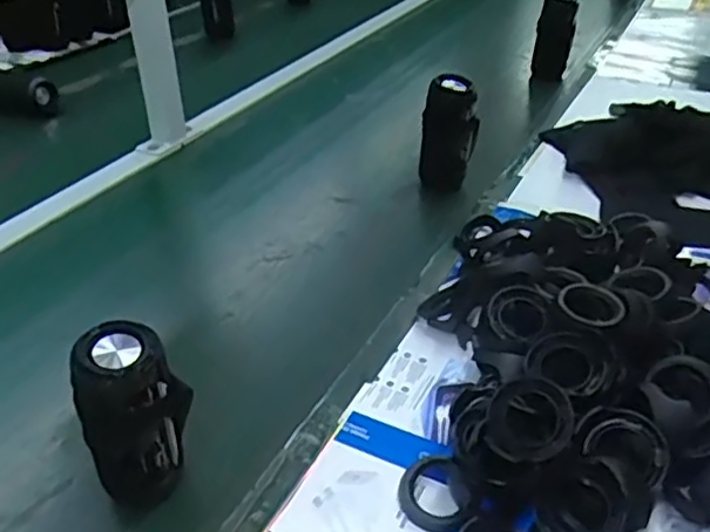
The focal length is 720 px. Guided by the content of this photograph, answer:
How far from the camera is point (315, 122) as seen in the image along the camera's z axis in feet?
4.078

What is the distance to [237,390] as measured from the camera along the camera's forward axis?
2.518 ft

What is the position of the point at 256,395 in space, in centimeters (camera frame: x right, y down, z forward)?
(-10.5, 13.8, 76.6)

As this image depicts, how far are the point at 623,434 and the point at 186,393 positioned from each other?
1.094 feet

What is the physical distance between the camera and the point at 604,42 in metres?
1.579

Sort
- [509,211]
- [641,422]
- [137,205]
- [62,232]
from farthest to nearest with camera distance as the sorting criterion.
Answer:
[137,205], [62,232], [509,211], [641,422]

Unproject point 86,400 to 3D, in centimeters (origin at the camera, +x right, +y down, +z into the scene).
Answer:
(-18.9, 9.5, 50.8)

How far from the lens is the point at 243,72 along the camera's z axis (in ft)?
5.382

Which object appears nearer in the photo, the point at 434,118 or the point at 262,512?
the point at 262,512

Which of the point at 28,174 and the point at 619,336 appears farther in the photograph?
the point at 28,174

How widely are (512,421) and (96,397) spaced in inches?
12.01

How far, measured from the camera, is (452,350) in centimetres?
70.2

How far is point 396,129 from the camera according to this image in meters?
1.198

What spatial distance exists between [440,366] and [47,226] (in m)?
0.609

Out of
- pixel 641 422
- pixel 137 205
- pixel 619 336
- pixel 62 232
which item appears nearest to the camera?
pixel 641 422

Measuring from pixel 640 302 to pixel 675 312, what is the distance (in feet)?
0.101

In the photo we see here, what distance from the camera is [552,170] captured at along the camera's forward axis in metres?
1.075

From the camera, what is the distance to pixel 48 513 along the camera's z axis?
0.576 metres

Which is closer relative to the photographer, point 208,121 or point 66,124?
point 208,121

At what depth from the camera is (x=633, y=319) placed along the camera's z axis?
2.000 ft

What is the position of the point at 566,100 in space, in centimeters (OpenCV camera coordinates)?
(38.3, -30.1, 130.5)

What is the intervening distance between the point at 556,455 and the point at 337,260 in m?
0.447

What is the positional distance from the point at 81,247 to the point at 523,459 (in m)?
0.751
